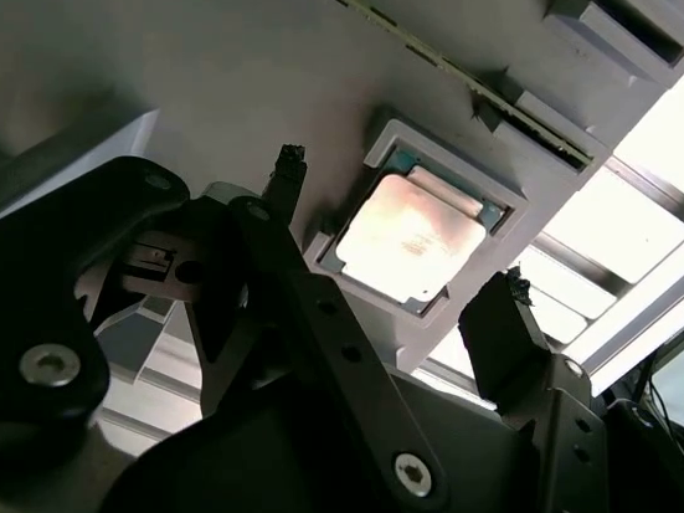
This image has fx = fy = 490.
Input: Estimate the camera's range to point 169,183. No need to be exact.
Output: ~4 inches
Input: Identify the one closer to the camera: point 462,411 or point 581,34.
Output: point 462,411
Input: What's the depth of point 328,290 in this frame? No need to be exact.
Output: ~4 inches
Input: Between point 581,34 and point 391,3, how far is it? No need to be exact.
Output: ~2 inches
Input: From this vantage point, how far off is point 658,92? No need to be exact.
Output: ~6 inches
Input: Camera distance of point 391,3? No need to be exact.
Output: ~6 inches
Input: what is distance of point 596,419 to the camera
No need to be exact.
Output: ~4 inches
